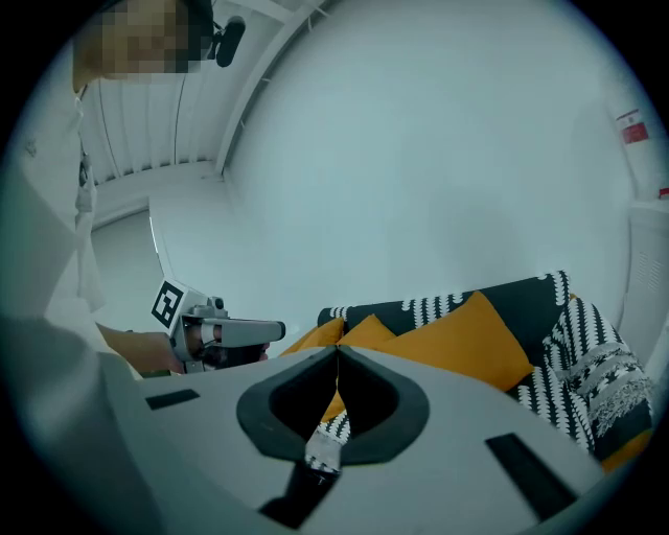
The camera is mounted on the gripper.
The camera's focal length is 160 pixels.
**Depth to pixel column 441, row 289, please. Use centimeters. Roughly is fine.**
The depth is 70 centimeters.

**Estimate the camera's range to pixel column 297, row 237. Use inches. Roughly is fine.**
Estimated at 49 inches.

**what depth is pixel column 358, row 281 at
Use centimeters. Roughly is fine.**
Maybe 102 centimeters.

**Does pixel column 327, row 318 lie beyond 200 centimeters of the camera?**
No

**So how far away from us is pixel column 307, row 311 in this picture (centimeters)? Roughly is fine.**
It's 154 centimeters away.

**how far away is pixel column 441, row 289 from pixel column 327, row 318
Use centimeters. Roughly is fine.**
About 86 centimeters.

